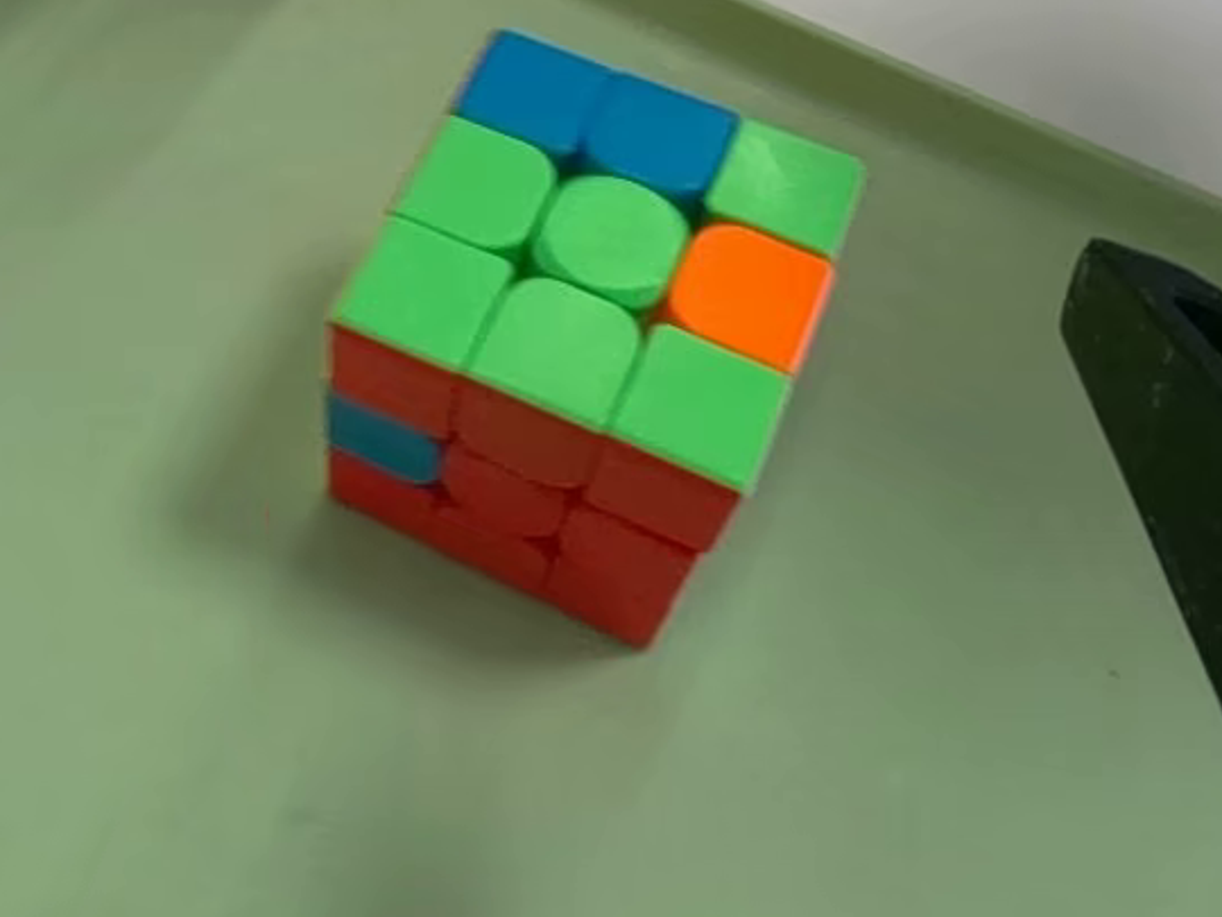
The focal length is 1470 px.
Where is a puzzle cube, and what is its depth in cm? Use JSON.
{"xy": [598, 331], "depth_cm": 18.1}
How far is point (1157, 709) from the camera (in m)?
0.217
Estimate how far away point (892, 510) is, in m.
0.233
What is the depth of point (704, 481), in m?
0.172
